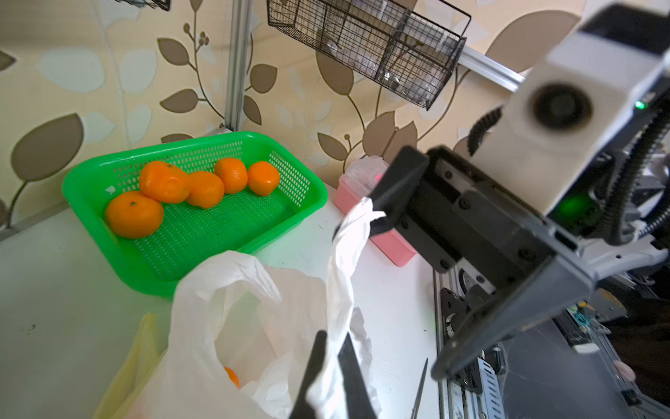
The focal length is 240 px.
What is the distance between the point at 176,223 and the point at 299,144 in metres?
0.421

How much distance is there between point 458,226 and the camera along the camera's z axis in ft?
0.500

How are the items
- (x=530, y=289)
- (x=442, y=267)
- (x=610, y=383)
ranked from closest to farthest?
(x=530, y=289), (x=442, y=267), (x=610, y=383)

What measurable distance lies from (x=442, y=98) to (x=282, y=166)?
0.419 m

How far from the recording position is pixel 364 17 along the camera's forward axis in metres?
0.506

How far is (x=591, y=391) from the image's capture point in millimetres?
541

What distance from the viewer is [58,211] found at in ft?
1.255

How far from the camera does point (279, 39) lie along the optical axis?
61.5 centimetres

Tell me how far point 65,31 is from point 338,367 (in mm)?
528

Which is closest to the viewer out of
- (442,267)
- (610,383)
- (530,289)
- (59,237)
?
(530,289)

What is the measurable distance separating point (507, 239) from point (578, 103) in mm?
66

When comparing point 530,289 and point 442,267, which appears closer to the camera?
point 530,289

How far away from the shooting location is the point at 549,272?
4.30 inches

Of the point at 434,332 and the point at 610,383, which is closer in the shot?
the point at 434,332

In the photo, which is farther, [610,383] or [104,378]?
[610,383]

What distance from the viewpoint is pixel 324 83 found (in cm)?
63.8

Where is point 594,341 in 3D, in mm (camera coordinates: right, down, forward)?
(730, 348, 666)

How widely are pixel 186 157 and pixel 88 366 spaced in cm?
32.8

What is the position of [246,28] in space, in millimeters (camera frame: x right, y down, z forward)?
(-232, -442, 609)

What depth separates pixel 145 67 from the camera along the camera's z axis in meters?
0.443

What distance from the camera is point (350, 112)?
2.145ft

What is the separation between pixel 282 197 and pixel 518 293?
1.731ft

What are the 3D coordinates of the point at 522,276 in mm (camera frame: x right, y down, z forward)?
(102, 34, 129)
